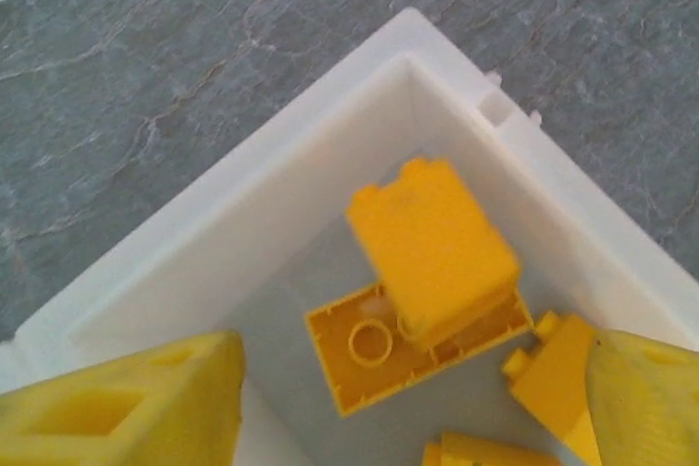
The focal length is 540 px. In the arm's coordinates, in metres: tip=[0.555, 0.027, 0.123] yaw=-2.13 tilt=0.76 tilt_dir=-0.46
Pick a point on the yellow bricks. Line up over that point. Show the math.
Yellow bricks: pixel (430, 248)
Spot straight below the gripper: (433, 345)
Offset right in the image ≈ 0.000 m
Offset up in the image ≈ 0.023 m
Image right, in the arm's axes = (cos(yaw), sin(yaw)) = (cos(-2.13), sin(-2.13)) = (-0.531, -0.848)
Image up, in the arm's axes = (-sin(yaw), cos(yaw)) = (0.848, -0.531)
Move = offset right · image right + offset up · image up = 0.000 · (-0.531, -0.848) + 0.023 · (0.848, -0.531) = (0.020, -0.012) m
Goal = tip + move = (0.555, 0.027) + (0.020, -0.012) = (0.575, 0.015) m
Length of the move = √(0.020² + (-0.012)²) = 0.023 m
Lined up before moving (within 0.02 m)? 0.023 ≥ 0.02, so no
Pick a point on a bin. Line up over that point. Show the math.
Bin: pixel (299, 152)
Spot straight below the gripper: (433, 345)
Offset right in the image ≈ -0.030 m
Offset up in the image ≈ 0.045 m
Image right, in the arm's axes = (cos(yaw), sin(yaw)) = (cos(-2.13), sin(-2.13)) = (-0.531, -0.848)
Image up, in the arm's axes = (-sin(yaw), cos(yaw)) = (0.848, -0.531)
Move = offset right · image right + offset up · image up = -0.030 · (-0.531, -0.848) + 0.045 · (0.848, -0.531) = (0.054, 0.002) m
Goal = tip + move = (0.555, 0.027) + (0.054, 0.002) = (0.609, 0.029) m
Length of the move = √(0.054² + 0.002²) = 0.054 m
Lined up before moving (within 0.02 m)? 0.054 ≥ 0.02, so no
